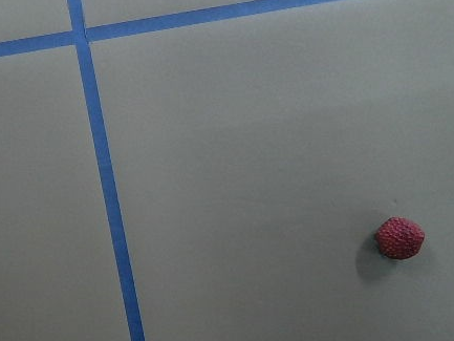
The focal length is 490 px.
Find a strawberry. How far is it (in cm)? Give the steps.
Pixel: (400, 237)
Endpoints: (400, 217), (400, 258)
Size in pixels = 258 - 217 = 41 px
Real size ≈ 2.9 cm
Depth = focal length * real size / size in pixels = 490 * 2.9 / 41 = 34.7 cm
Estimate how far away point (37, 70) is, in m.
0.34
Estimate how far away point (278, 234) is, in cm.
35.7
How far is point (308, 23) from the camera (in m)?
0.36
